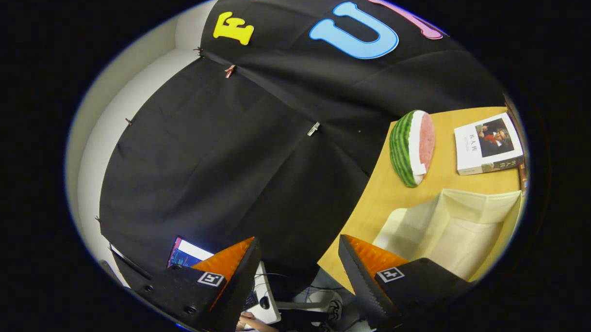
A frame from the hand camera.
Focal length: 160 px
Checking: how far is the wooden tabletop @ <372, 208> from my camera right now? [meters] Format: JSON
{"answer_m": 0.518}
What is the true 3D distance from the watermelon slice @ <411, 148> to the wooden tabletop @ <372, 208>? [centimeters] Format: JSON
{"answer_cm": 29.0}
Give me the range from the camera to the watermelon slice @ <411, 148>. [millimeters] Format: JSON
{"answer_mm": 365}
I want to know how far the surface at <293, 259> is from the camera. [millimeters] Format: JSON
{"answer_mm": 901}
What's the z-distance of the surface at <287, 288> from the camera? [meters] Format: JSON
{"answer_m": 0.867}
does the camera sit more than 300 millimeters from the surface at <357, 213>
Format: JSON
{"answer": true}
